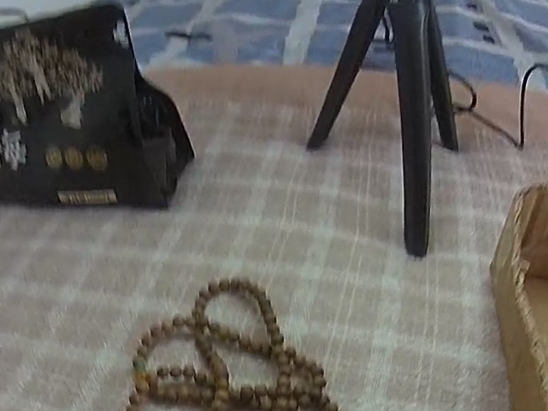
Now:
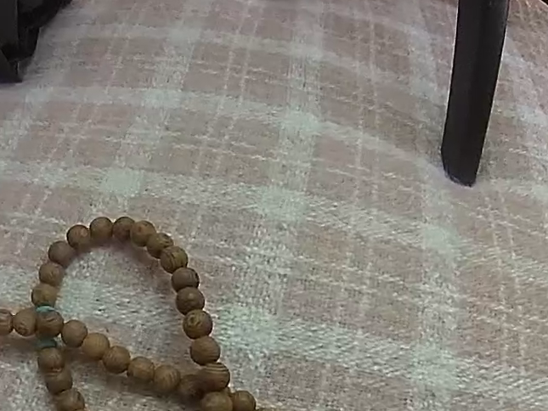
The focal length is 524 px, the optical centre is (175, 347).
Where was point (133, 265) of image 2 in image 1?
[240, 300]
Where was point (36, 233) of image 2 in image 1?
[191, 286]
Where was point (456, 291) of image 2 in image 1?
[399, 306]
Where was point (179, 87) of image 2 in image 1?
[260, 215]
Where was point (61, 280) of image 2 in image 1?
[206, 306]
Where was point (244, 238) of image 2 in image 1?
[292, 287]
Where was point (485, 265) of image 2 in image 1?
[419, 294]
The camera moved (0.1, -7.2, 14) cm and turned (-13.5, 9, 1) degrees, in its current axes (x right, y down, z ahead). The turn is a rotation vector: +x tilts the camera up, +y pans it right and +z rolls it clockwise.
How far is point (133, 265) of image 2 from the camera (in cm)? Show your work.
Match in image 1: (240, 300)
Lens distortion: small
Corrected for the turn = (240, 300) rotated by (13.5, -9, -1) degrees = (156, 171)
Shift in y = 171 - 265 = -94 px
Pixels from centre = 171 - 347 = -176 px
Depth = (focal length * move down - pixels from centre * move ahead) / shift = (524 * (-7.2) - (-176) * 14) / (-94) = (-3772.8 - (-2464)) / (-94) = -1308.8 / (-94) = 13.9 cm
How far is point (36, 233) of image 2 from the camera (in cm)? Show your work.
Match in image 1: (191, 286)
Lens distortion: too large to triangulate
Depth by eye ≈ 14.6 cm
